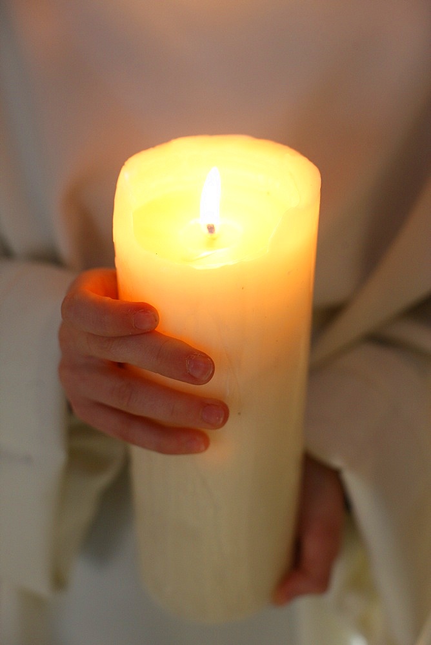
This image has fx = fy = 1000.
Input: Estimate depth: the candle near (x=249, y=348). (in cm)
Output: Approximately 38.0cm.
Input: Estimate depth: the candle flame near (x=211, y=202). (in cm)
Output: Approximately 38.4cm.
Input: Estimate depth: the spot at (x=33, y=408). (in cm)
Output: Approximately 48.4cm.
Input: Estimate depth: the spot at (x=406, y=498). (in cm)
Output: Approximately 49.8cm.
